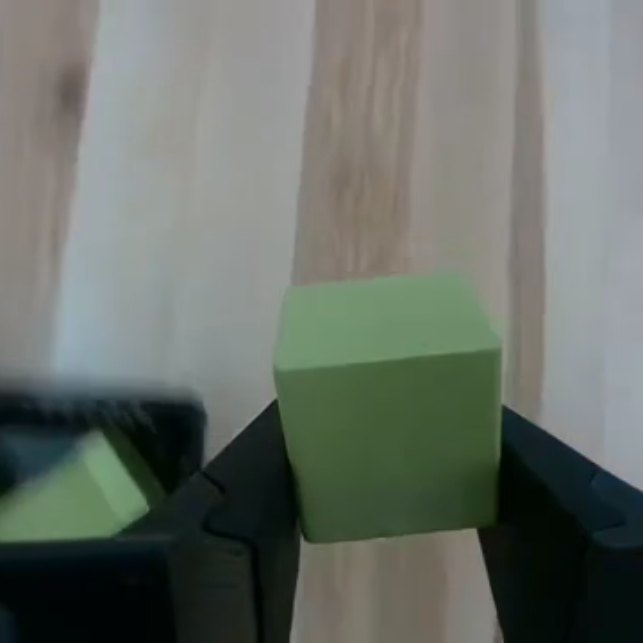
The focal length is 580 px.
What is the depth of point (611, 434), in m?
0.246
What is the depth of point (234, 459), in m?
0.080
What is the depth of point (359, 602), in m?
0.224
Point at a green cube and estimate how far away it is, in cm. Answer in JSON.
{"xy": [386, 350], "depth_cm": 8.1}
